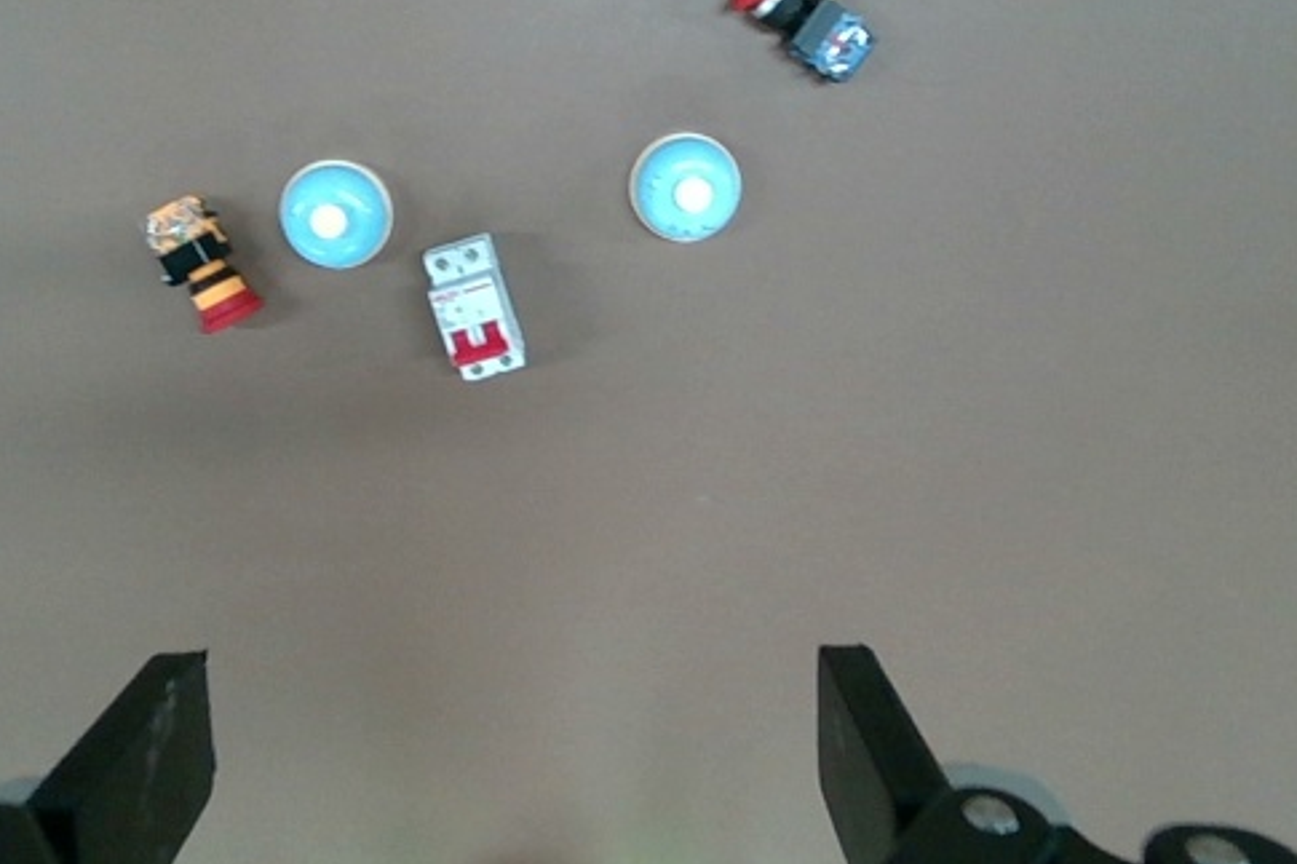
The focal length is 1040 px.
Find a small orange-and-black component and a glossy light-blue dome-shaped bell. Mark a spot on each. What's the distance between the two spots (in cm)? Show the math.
Small orange-and-black component: at (191, 247), depth ~ 58.7 cm
Glossy light-blue dome-shaped bell: at (335, 212), depth ~ 57.4 cm
Gap across the image ~ 8.7 cm
Depth gap = 58.7 - 57.4 = 1.3 cm
Total distance = sqrt(gap across the image**2 + depth gap**2) = sqrt(8.7**2 + 1.3**2) = 8.8 cm
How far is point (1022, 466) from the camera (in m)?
0.66
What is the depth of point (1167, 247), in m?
0.64
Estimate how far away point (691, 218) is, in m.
0.58
